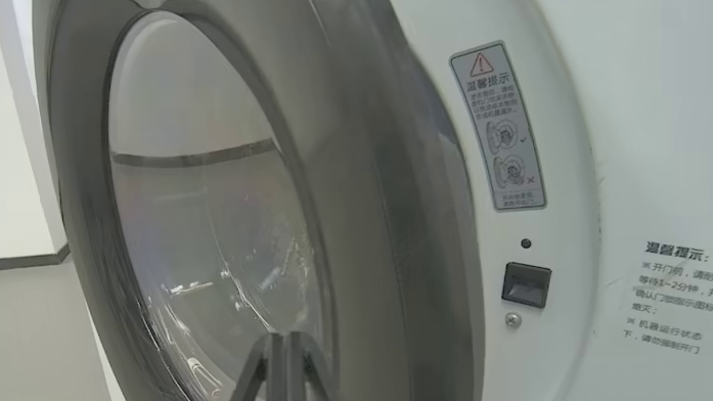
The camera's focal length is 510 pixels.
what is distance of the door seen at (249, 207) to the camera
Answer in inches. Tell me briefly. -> 16.7 inches or so.
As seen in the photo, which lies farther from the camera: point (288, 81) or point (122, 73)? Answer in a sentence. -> My answer is point (122, 73).
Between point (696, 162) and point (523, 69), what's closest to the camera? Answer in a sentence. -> I'd say point (696, 162).
